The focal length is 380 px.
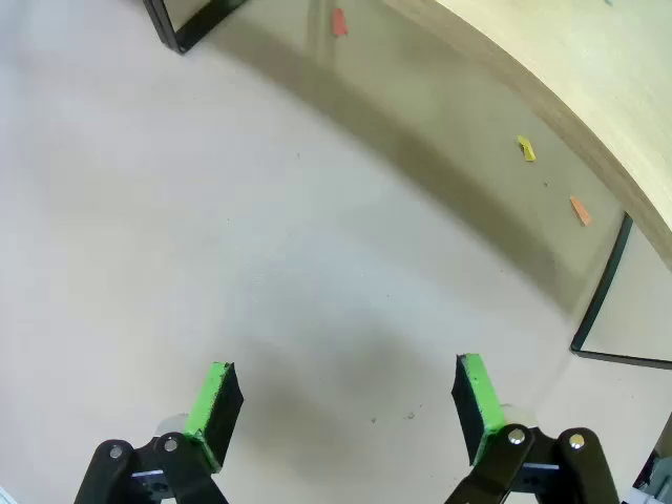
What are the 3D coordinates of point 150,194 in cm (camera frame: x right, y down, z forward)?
(-12.7, -4.6, 23.7)

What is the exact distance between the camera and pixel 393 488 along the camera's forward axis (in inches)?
9.28

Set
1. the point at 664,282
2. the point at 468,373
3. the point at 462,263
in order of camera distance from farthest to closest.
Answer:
1. the point at 664,282
2. the point at 462,263
3. the point at 468,373

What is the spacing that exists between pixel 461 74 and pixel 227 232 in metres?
0.220

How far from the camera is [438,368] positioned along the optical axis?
24.7 centimetres

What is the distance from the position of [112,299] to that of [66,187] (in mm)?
95

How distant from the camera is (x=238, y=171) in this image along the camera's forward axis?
0.245 meters

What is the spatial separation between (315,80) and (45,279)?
0.818ft

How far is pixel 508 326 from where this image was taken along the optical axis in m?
0.255

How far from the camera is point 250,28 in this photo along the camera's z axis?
0.843 feet

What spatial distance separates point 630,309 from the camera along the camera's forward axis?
27.0 cm

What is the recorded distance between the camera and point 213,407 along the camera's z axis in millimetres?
107

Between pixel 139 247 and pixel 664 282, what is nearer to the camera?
pixel 139 247

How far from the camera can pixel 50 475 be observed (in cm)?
20.6

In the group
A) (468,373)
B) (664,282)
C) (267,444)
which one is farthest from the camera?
(664,282)

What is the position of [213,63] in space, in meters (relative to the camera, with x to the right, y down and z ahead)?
(-0.093, -0.149, 0.251)

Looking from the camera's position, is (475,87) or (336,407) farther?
(475,87)

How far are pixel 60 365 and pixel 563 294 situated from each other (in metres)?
0.386

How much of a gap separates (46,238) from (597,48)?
0.343m

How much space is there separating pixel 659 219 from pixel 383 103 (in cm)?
20.6

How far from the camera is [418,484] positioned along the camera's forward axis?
238 mm

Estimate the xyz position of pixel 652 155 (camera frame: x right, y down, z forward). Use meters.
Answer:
(0.115, -0.038, 0.100)

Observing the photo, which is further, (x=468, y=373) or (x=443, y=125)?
(x=443, y=125)
